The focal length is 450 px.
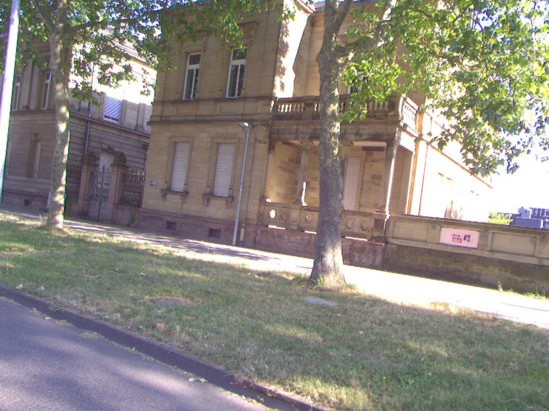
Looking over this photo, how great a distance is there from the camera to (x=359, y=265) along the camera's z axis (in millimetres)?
14453

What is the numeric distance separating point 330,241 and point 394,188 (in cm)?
779

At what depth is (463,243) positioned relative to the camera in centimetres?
1281

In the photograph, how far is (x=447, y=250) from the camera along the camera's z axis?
1303 cm

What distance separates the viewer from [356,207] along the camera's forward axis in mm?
16868

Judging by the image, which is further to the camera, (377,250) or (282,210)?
(282,210)

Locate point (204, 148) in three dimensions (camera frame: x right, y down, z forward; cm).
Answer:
(-287, -227, 1941)

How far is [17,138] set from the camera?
94.8ft

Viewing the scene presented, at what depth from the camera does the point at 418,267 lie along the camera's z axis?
44.1 feet

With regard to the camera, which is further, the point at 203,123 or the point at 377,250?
the point at 203,123

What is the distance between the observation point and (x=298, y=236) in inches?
628

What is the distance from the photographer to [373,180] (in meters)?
16.6

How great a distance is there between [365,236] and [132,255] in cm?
714

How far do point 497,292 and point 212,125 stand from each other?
12.5 m

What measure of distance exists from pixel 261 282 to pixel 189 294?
7.08 feet

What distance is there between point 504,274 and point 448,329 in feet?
21.9

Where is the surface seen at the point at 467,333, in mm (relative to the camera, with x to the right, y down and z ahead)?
(2877, 1833, 6416)

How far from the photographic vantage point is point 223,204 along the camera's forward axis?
18.4 metres

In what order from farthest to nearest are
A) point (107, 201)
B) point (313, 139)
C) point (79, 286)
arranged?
point (107, 201) > point (313, 139) > point (79, 286)

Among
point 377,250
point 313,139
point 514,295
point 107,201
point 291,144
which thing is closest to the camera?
point 514,295

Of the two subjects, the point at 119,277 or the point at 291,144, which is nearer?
the point at 119,277

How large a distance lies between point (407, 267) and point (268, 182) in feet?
20.7

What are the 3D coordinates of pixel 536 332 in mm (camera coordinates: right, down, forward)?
(4057, 1893, 6549)
